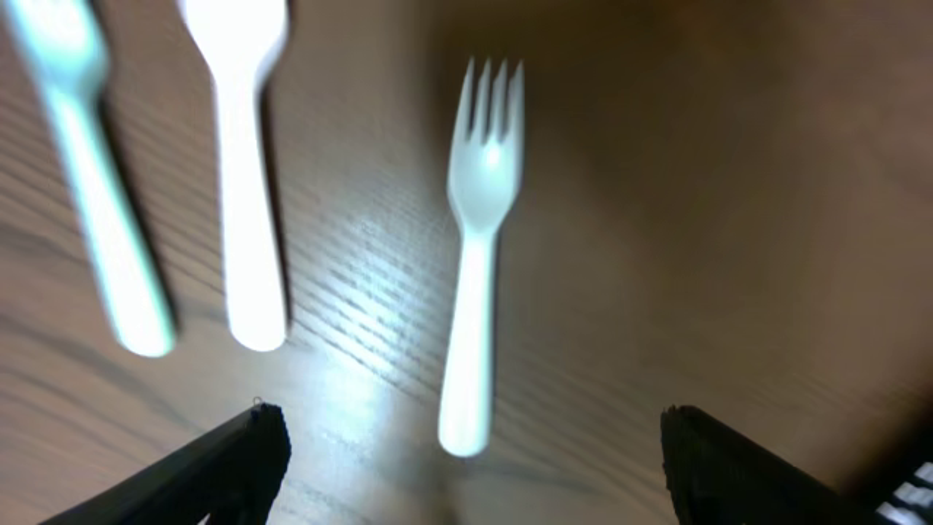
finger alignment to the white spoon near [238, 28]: 81 millimetres left, then 74 millimetres up.
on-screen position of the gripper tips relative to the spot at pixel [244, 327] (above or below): Below.
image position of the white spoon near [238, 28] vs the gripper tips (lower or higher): Higher.
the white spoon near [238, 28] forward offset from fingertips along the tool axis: 113 millimetres.
